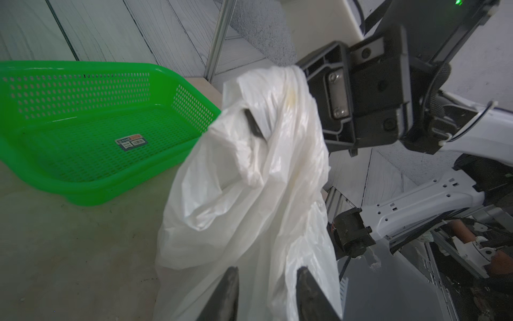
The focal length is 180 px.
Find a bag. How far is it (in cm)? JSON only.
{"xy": [244, 212], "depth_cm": 9.5}
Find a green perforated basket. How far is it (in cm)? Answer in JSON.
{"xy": [98, 124], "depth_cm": 39.0}
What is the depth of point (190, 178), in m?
0.096
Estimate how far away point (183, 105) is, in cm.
50.7
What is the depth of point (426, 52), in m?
0.158
